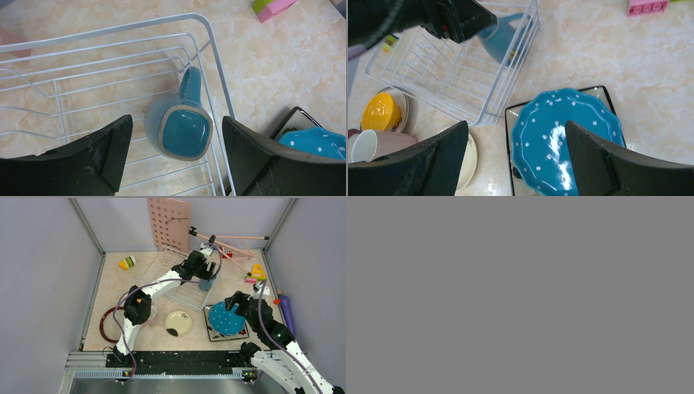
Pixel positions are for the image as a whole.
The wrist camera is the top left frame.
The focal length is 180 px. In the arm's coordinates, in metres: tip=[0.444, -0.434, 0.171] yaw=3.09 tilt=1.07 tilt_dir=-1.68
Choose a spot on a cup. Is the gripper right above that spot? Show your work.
Cup: pixel (179, 126)
Going straight down, the gripper lands at: (174, 121)
Error right in the image ≈ 0.004 m
Error up in the image ≈ -0.005 m
Image right, in the arm's axes = (cos(yaw), sin(yaw)) = (cos(3.09), sin(3.09)) = (-0.999, 0.052)
Image up, in the arm's axes = (-sin(yaw), cos(yaw)) = (-0.052, -0.999)
Move = error right * image right + error up * image up = 0.004 * (-0.999, 0.052) + (-0.005) * (-0.052, -0.999) = (-0.004, 0.005) m
Goal = tip + move = (0.444, -0.434) + (-0.004, 0.005) = (0.440, -0.429) m
Length of the move = sqrt((-0.004)^2 + 0.005^2) = 0.006 m
Lined up (within 0.02 m)? 0.006 < 0.02, so yes
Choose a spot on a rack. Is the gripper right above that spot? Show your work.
Rack: pixel (122, 26)
Going straight down, the gripper lands at: (174, 121)
Error right in the image ≈ -0.056 m
Error up in the image ≈ 0.103 m
Image right, in the arm's axes = (cos(yaw), sin(yaw)) = (cos(3.09), sin(3.09)) = (-0.999, 0.052)
Image up, in the arm's axes = (-sin(yaw), cos(yaw)) = (-0.052, -0.999)
Move = error right * image right + error up * image up = -0.056 * (-0.999, 0.052) + 0.103 * (-0.052, -0.999) = (0.051, -0.106) m
Goal = tip + move = (0.444, -0.434) + (0.051, -0.106) = (0.495, -0.540) m
Length of the move = sqrt(0.051^2 + (-0.106)^2) = 0.118 m
Lined up (within 0.02 m)? 0.118 >= 0.02, so no
